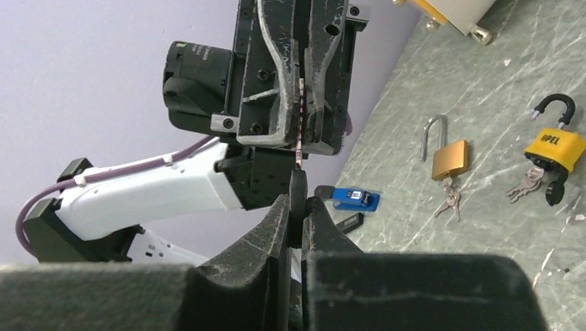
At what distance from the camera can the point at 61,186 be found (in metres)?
0.387

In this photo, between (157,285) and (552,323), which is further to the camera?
(552,323)

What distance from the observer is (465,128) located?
0.511 m

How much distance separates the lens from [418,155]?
23.05 inches

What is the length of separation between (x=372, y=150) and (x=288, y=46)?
0.591 m

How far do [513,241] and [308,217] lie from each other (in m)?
0.354

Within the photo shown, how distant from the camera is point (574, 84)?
1.253 feet

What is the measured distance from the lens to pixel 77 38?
685mm

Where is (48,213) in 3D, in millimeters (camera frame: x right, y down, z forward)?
(-233, 46, 359)

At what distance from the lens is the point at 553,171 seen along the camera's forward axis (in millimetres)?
363

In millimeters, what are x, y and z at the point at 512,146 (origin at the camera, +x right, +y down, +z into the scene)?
(269, -23, 425)

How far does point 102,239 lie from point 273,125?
0.316m

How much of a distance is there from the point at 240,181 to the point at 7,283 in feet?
0.972

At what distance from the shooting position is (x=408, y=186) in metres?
0.576

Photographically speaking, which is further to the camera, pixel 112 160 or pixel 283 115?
pixel 112 160

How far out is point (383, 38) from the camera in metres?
0.801
